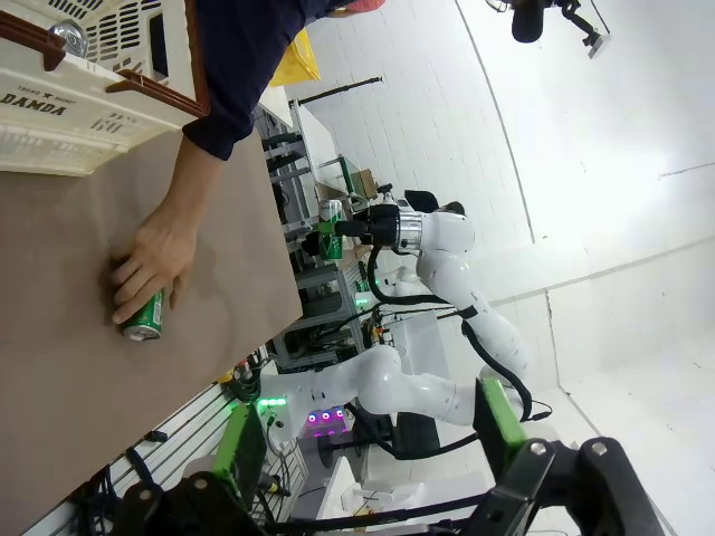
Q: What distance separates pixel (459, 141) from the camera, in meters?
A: 3.274 meters.
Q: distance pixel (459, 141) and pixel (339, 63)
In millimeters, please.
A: 1297 millimeters.
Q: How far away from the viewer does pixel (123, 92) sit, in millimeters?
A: 282 millimeters.
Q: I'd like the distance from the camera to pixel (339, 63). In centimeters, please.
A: 332.2 centimeters.
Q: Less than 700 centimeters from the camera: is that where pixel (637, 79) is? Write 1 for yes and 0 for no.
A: 1
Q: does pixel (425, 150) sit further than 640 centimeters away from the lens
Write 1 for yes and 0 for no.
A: 0
